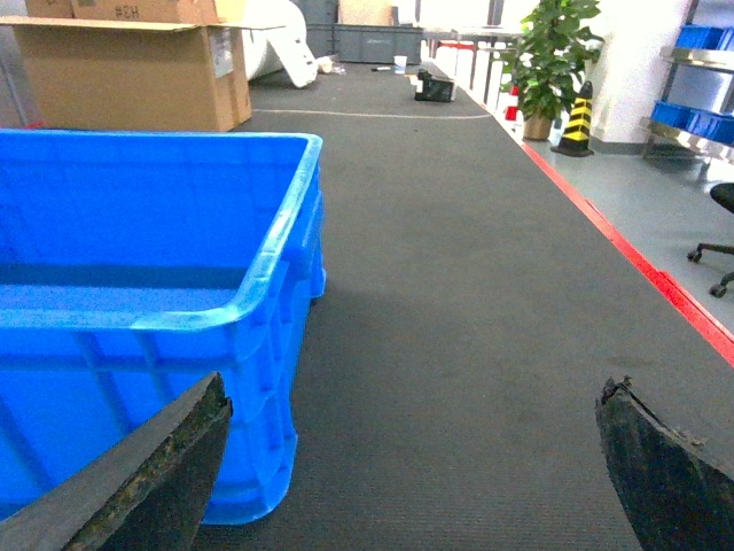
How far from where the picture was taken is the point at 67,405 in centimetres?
23.9

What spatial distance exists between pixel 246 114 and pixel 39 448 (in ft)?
3.98

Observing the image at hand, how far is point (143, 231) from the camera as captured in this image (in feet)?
1.71

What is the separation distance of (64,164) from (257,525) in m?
0.42

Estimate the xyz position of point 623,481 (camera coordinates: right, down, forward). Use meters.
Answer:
(0.050, 0.040, 0.093)

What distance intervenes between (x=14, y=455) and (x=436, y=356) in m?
0.33

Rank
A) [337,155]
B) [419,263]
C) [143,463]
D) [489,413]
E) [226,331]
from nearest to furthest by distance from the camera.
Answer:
[143,463] → [226,331] → [489,413] → [419,263] → [337,155]

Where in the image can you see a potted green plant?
(551, 59)

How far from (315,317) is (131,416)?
0.874ft

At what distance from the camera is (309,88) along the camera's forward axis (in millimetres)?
1862

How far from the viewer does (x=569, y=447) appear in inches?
14.26

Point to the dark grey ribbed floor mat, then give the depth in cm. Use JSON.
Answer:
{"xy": [459, 288], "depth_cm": 56.5}

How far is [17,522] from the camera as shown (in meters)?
0.06

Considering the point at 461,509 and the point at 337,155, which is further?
the point at 337,155

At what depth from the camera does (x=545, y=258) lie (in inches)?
25.49

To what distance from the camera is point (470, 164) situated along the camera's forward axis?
3.349 feet

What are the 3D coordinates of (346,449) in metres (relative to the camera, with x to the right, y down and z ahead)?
(-0.022, 0.128, 0.354)

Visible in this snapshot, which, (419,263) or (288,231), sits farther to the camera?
(419,263)

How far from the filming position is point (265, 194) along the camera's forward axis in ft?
1.64
